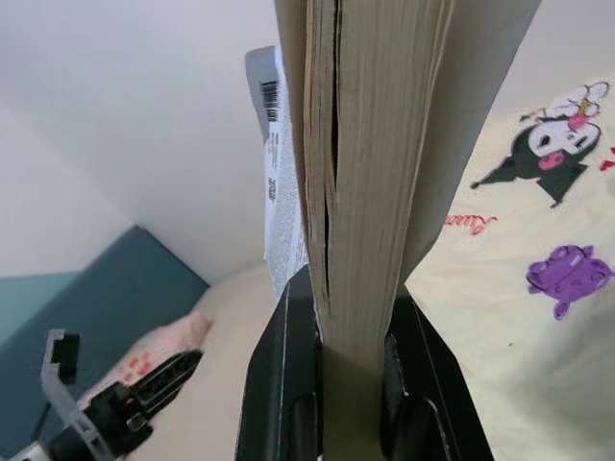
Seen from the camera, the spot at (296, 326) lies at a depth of 3 in.
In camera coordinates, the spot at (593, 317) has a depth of 17 in.
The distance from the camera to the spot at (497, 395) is 17 in.
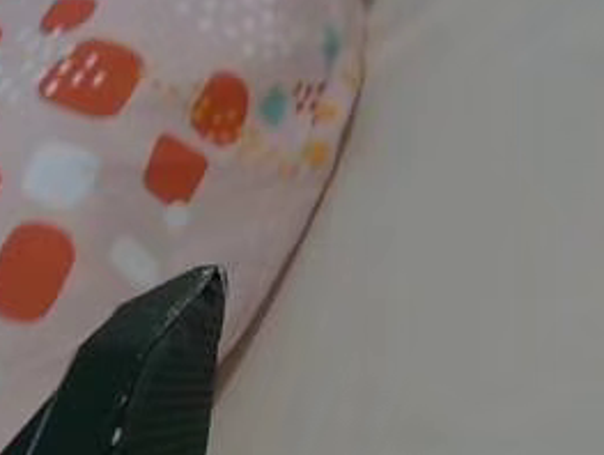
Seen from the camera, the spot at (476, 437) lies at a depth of 12 in.
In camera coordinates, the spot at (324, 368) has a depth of 14 in.
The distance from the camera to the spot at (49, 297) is 13 in.
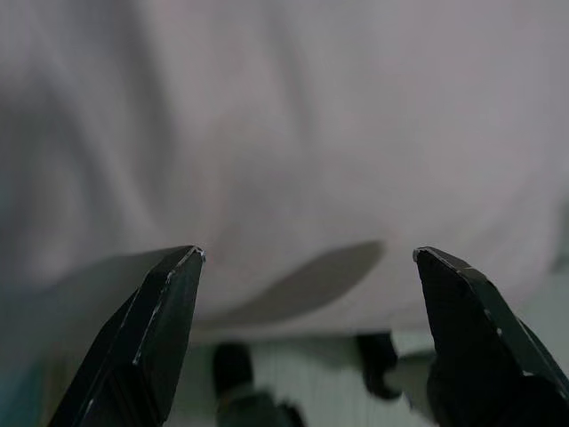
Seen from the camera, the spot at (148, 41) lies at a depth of 3 in.
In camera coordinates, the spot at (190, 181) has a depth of 4 in.
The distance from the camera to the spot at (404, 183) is 5 in.
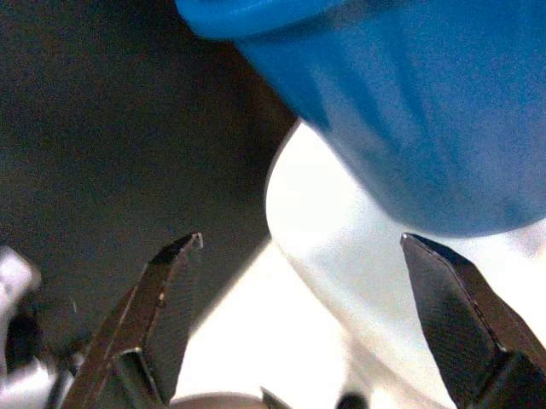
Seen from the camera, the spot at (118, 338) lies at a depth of 3 in.
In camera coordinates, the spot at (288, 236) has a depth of 18 in.
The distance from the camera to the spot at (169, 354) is 3 in.
